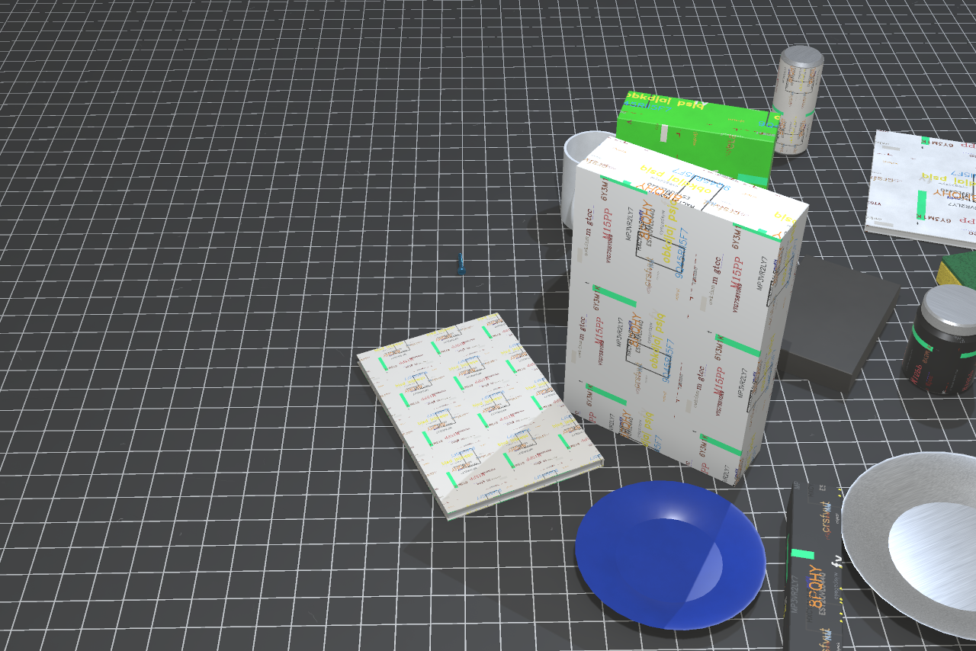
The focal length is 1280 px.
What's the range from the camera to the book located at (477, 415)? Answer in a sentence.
The book located at (477, 415) sits about 1273mm away.
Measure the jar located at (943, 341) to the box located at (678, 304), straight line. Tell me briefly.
About 317mm, straight-line.
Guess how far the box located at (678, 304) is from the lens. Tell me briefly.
Approximately 1126mm.
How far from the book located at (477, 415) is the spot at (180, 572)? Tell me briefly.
Roughly 323mm.
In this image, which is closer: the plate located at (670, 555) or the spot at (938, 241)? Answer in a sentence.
The plate located at (670, 555) is nearer the lens.
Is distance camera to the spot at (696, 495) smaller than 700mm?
No
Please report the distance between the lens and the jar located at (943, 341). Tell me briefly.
Close to 1265mm.
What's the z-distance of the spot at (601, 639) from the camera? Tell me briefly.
Roughly 1085mm.
